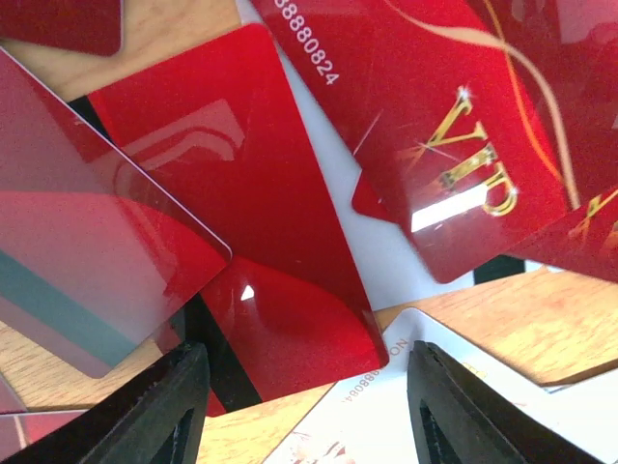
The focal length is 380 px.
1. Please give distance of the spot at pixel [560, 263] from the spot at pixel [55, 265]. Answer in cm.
~11.8 centimeters
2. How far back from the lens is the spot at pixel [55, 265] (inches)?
Estimated at 3.3 inches.
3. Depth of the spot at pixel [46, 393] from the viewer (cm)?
Maybe 9.9 centimeters.
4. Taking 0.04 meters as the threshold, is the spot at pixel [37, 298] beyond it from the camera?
yes
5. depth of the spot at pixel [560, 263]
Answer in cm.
It's about 9.0 centimeters away.
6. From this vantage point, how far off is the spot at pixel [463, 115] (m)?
0.075 meters, roughly.
